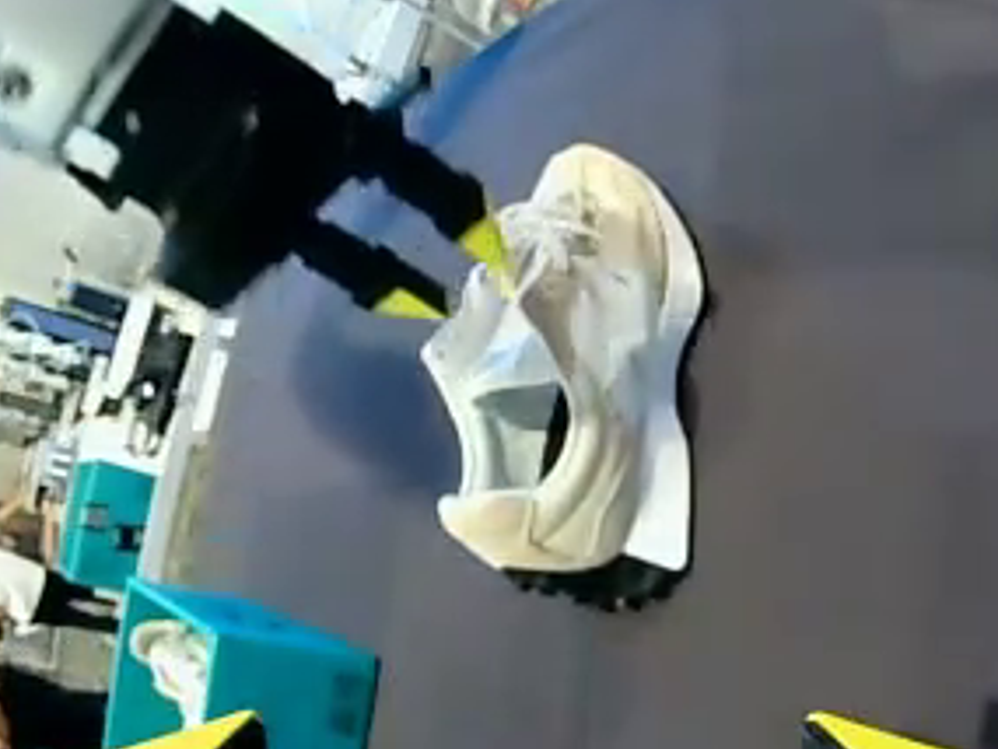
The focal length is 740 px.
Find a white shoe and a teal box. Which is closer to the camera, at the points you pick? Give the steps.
White shoe: at (586, 341), depth ≈ 36.2 cm
Teal box: at (110, 498), depth ≈ 145.2 cm
Compare the depths: 36.2 < 145.2
Closer to the camera: white shoe
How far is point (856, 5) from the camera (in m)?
0.376
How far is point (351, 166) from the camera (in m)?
0.267
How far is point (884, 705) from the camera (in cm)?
27.6
